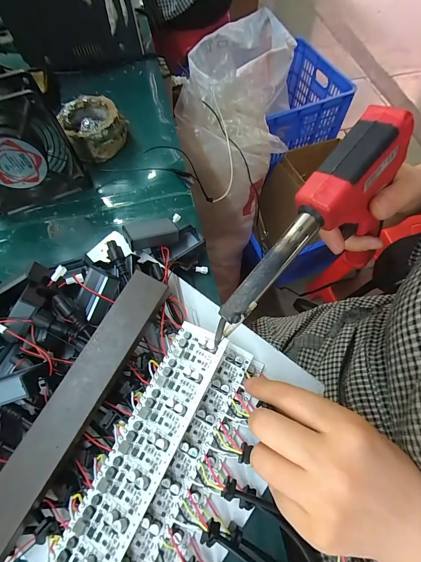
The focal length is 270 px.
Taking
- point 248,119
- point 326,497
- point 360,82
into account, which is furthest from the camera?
point 360,82

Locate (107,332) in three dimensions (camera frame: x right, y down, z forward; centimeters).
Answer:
(-7.6, 3.8, 20.0)

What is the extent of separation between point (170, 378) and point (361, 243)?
189 mm

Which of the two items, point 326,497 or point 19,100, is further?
point 19,100

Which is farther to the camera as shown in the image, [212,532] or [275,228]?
[275,228]

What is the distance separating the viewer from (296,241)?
0.174 meters

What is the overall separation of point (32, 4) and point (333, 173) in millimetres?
503

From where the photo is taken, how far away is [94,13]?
0.418 metres

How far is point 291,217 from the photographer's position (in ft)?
3.516

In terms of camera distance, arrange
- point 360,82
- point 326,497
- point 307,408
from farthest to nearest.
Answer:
1. point 360,82
2. point 307,408
3. point 326,497

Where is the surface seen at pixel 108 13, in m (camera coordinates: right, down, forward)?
(-0.150, -0.393, 0.424)

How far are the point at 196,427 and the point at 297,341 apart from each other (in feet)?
0.773

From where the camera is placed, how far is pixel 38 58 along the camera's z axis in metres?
0.450

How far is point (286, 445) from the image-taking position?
0.142m

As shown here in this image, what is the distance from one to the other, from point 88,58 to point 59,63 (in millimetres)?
46

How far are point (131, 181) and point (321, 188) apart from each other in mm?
276

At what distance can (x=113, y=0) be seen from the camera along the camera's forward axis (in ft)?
1.359

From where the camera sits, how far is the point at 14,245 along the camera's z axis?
329mm

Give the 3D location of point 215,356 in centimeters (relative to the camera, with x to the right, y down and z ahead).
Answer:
(0.4, 5.6, 20.0)

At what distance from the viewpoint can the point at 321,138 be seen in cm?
112.5

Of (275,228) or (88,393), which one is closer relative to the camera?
(88,393)

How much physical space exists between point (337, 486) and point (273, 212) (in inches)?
40.58

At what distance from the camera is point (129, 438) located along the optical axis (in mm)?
181
